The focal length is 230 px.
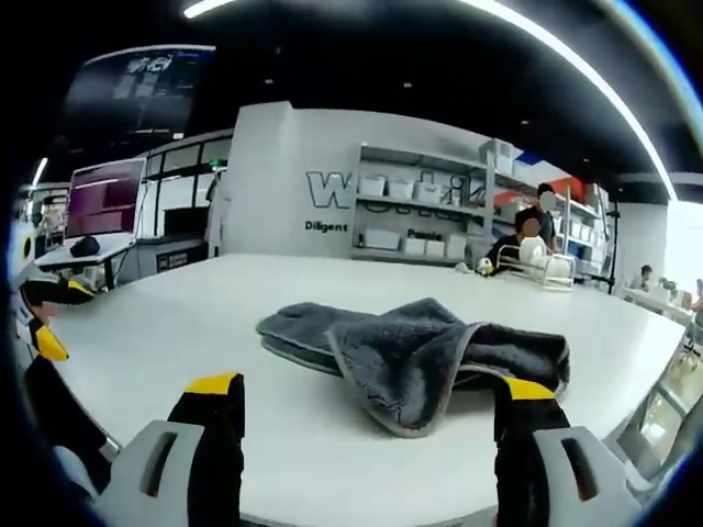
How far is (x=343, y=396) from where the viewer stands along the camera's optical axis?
0.221m

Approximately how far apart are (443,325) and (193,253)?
9.273 ft

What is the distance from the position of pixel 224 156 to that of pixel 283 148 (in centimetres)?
140.9

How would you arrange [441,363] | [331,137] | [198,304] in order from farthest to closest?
1. [331,137]
2. [198,304]
3. [441,363]

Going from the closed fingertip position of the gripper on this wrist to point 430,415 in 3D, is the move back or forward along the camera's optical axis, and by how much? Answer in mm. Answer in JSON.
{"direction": "forward", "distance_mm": 51}

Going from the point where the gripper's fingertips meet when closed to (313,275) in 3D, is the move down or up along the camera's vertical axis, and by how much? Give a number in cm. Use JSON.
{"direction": "up", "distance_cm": 5.1}

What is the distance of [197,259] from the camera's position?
2217 millimetres

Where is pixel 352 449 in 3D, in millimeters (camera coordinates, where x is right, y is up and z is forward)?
(-11, -145, 152)

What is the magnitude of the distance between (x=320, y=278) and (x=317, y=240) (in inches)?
86.82

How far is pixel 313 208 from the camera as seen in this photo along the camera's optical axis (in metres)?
2.793

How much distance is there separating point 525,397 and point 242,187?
3.102 meters

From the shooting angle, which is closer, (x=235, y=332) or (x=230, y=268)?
(x=235, y=332)

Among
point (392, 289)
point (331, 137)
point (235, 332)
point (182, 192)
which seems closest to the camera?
point (235, 332)

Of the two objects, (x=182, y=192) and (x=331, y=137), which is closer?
(x=331, y=137)

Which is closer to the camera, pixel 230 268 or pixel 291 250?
pixel 230 268

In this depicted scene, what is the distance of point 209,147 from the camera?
286.5cm

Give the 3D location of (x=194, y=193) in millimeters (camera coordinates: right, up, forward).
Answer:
(-2899, 1366, 3001)

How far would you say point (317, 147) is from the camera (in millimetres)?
2650

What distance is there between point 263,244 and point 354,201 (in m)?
1.346

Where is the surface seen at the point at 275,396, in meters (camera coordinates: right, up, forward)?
(-0.093, -0.128, 0.204)

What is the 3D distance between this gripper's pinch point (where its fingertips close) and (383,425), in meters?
0.102

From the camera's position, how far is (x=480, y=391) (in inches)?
9.08

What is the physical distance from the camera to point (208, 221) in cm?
221.6

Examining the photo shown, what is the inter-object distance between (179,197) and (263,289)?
4.105 metres

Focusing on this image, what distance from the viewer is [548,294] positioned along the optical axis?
767 millimetres

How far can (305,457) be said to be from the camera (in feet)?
0.449

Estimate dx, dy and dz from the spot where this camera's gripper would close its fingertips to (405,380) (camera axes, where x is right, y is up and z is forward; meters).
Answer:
(0.027, -0.045, 0.072)
